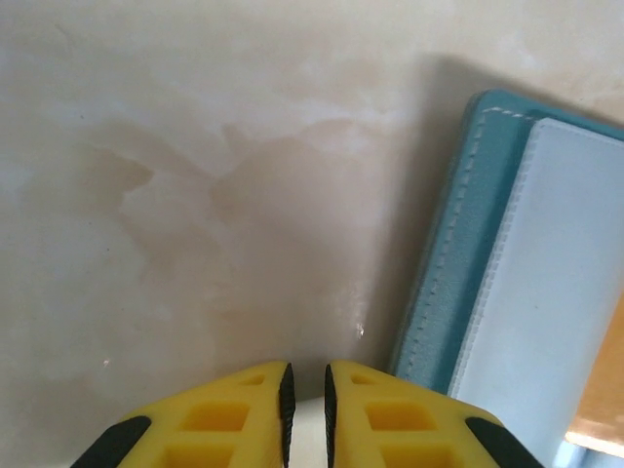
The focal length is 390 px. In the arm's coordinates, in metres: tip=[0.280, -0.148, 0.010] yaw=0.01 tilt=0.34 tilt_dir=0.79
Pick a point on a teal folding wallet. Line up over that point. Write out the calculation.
Teal folding wallet: at (499, 117)
Where the gripper would land: (308, 377)
Error right in the picture ≈ 0.033 m
Error up in the picture ≈ 0.060 m
Picture right, in the arm's axes = (cos(yaw), sin(yaw)) = (cos(0.01), sin(0.01)) = (1.000, 0.010)
Picture up, in the arm's axes = (-sin(yaw), cos(yaw)) = (-0.010, 1.000)
Move = error right × picture right + error up × picture up = 0.033 × (1.000, 0.010) + 0.060 × (-0.010, 1.000) = (0.032, 0.060) m
New position = tip + move = (0.280, -0.148) + (0.032, 0.060) = (0.312, -0.088) m
Length of the move = √(0.032² + 0.060²) = 0.068 m
Lined up before the move (within 0.02 m)? 0.068 ≥ 0.02, so no
